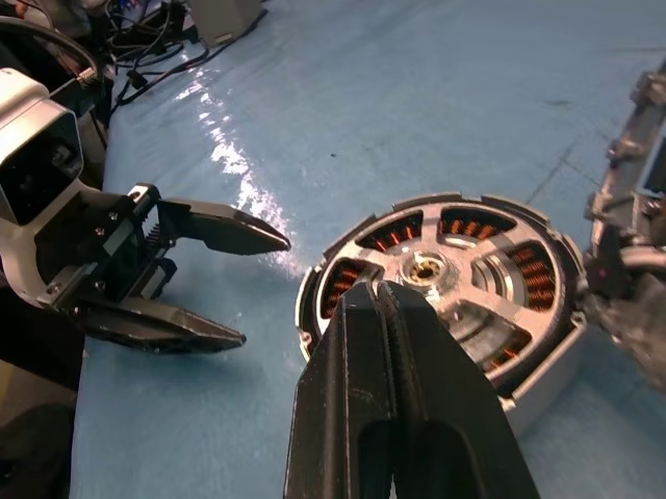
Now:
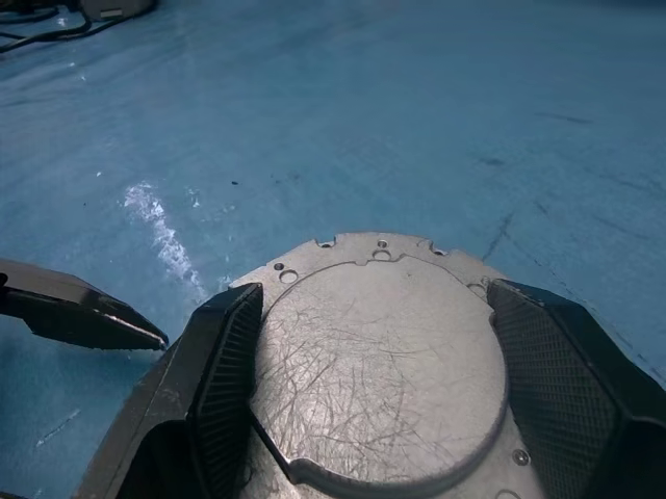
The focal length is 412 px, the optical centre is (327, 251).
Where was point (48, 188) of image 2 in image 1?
[197, 180]
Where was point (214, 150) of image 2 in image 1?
[316, 133]
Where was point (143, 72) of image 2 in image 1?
[253, 81]
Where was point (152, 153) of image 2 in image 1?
[268, 143]
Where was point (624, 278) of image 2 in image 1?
out of view
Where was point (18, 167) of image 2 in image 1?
[174, 169]
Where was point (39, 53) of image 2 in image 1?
[174, 82]
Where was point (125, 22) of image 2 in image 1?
[234, 43]
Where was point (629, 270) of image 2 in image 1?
out of view
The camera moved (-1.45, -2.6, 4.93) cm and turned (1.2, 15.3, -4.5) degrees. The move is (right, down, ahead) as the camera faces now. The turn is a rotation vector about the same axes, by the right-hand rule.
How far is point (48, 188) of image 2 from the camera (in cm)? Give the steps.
Same point in image 1: (197, 180)
Lens distortion: small
Corrected for the turn = (197, 180) rotated by (-1.2, -15.3, 4.5) degrees = (69, 164)
Shift in y = 164 − 188 = -24 px
Pixels from centre = 164 − 251 = -87 px
Depth = (focal length × move down − pixels from centre × move ahead) ÷ shift = (412 × (-2.6) − (-87) × 4.93) ÷ (-24) = (-1071.2 − (-428.91)) ÷ (-24) = -642.29 ÷ (-24) = 26.8 cm
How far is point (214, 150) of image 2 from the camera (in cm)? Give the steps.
Same point in image 1: (316, 133)
Lens distortion: small
Corrected for the turn = (316, 133) rotated by (-1.2, -15.3, 4.5) degrees = (212, 133)
Shift in y = 133 − 150 = -17 px
Pixels from centre = 133 − 251 = -118 px
Depth = (focal length × move down − pixels from centre × move ahead) ÷ shift = (412 × (-2.6) − (-118) × 4.93) ÷ (-17) = (-1071.2 − (-581.74)) ÷ (-17) = -489.46 ÷ (-17) = 28.8 cm
